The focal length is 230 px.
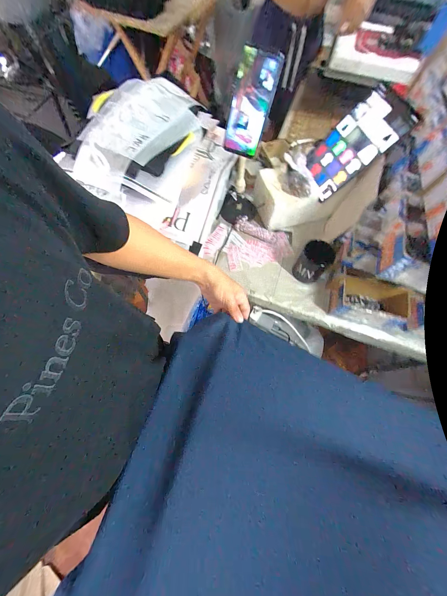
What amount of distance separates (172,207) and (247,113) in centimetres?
24.4

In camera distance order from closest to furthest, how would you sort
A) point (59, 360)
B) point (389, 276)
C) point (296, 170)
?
point (59, 360)
point (389, 276)
point (296, 170)

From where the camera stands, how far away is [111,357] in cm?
41.4

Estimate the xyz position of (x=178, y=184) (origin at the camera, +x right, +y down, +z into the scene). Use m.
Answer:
(-0.099, -0.252, 0.507)

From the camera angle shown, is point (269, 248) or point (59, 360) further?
point (269, 248)

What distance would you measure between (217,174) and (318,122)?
97.8 cm

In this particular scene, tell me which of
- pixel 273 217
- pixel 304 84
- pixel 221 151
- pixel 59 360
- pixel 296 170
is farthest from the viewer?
pixel 304 84

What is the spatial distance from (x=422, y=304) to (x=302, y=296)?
28.0cm

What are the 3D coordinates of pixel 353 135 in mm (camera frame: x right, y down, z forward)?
(347, -434, 613)

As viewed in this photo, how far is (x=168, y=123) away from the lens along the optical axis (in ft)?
1.606

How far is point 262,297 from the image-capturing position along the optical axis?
633 mm

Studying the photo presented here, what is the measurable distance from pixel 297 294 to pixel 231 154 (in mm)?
388

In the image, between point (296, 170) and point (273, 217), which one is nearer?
point (296, 170)

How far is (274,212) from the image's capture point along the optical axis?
2.152ft

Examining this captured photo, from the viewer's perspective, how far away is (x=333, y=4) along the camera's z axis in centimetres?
113.0

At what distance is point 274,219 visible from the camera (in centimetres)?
67.4

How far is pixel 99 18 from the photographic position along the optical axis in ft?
5.779

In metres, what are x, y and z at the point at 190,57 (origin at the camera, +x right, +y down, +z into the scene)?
(-0.295, -2.150, 2.046)

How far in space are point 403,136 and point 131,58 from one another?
7.251 ft

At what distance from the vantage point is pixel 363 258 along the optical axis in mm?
548

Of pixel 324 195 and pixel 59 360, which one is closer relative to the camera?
pixel 59 360

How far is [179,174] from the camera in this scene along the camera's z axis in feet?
1.646

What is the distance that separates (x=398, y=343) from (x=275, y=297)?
333mm
